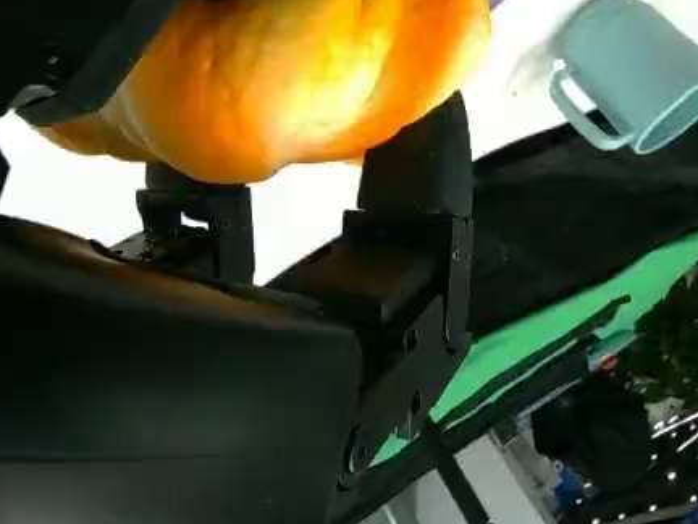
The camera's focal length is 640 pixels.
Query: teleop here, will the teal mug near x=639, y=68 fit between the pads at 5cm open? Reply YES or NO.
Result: NO
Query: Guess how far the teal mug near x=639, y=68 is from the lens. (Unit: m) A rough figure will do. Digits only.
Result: 0.41
